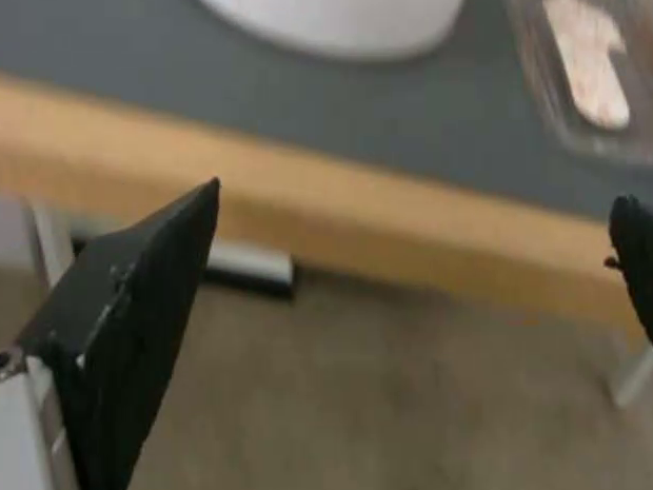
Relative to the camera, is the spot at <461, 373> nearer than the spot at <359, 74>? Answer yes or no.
no
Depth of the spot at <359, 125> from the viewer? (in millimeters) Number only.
251
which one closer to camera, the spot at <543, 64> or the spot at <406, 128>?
spot at <406, 128>
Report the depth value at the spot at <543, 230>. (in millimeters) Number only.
225
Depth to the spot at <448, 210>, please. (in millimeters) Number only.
224
